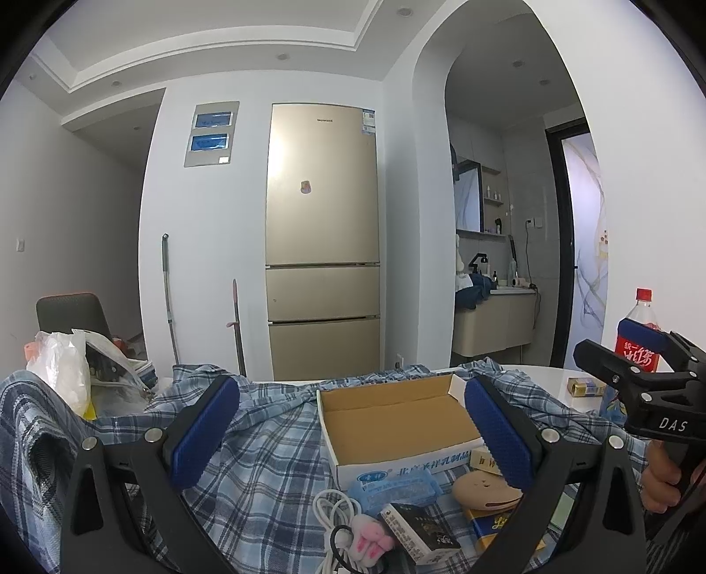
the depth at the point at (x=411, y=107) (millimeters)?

1310mm

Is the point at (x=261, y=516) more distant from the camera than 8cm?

Yes

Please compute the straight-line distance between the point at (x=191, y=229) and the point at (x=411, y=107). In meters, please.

1.547m

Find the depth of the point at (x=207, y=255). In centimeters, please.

149.0cm

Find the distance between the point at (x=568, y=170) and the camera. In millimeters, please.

1411mm

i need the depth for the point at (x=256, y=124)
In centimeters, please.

146.0cm

